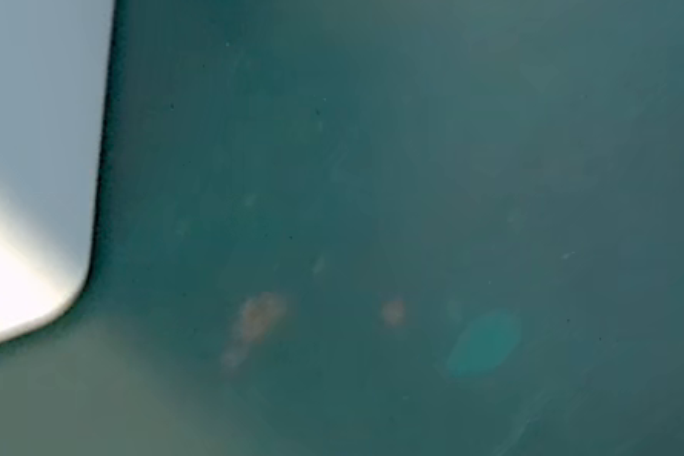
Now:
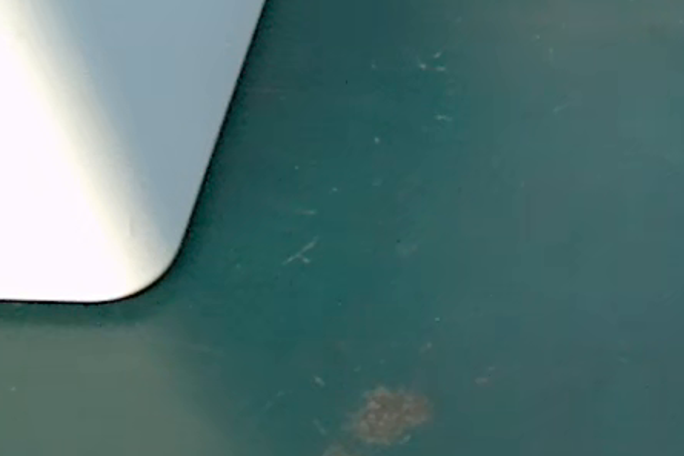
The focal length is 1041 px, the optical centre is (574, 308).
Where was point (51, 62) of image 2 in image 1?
out of view
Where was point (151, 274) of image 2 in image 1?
[75, 285]
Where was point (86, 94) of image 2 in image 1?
out of view
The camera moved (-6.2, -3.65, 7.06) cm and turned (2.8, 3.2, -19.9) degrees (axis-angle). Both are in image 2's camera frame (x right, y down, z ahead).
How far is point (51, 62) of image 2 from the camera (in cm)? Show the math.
Match in image 1: out of view, so can't triangulate
Depth by eye ≈ 17.6 cm
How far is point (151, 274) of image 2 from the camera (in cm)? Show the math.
Match in image 1: (75, 285)
Lens distortion: small
Corrected for the turn = (75, 285) rotated by (-2.8, -3.2, 19.9) degrees = (35, 152)
Shift in y = 152 - 274 = -122 px
Pixels from centre = 152 - 308 = -156 px
Depth = (focal length · move down - pixels from centre · move ahead) / shift = (1041 · (-3.65) - (-156) · 7.06) / (-122) = (-3799.65 - (-1101.36)) / (-122) = -2698.29 / (-122) = 22.1 cm
